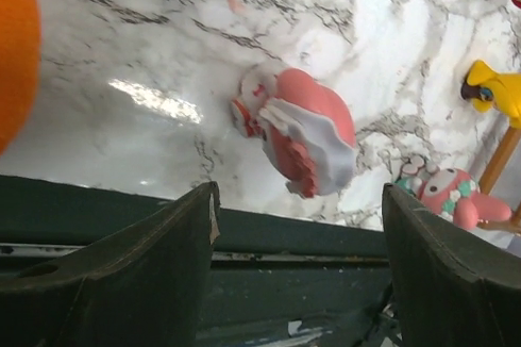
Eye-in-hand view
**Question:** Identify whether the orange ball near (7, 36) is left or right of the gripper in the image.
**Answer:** left

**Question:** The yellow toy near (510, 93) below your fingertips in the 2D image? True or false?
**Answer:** false

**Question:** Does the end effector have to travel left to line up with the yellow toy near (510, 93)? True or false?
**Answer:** false

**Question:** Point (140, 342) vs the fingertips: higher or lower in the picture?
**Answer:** lower

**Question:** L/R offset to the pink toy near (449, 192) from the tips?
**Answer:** 98 millimeters right

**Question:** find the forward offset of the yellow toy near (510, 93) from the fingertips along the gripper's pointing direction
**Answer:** around 136 millimeters

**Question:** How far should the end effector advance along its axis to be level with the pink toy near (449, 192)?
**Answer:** around 78 millimeters

